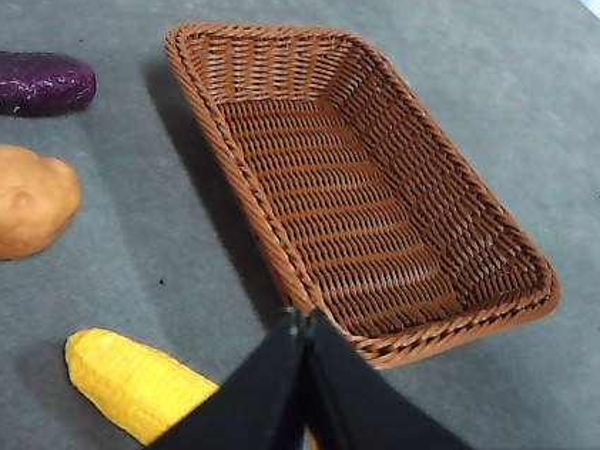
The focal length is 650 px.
Input: Turning the picture 90 degrees anticlockwise into portrait, which half would hold the purple eggplant, the top or bottom?
Output: bottom
Input: To get the purple eggplant out of the picture by the shortest sideways route, do I slide it left or right?
Output: left
